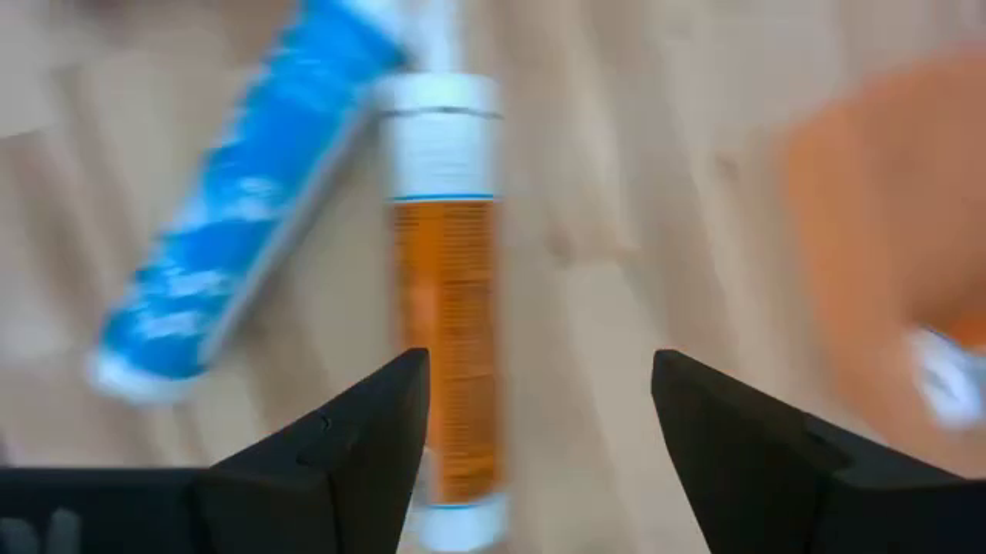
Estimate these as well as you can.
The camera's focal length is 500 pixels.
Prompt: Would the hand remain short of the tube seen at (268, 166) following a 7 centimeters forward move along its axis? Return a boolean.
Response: True

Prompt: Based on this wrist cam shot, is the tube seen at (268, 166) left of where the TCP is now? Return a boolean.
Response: True

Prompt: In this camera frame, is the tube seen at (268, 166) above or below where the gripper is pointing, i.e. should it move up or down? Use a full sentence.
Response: In the camera picture, the vertical way to aim at the tube seen at (268, 166) is up.

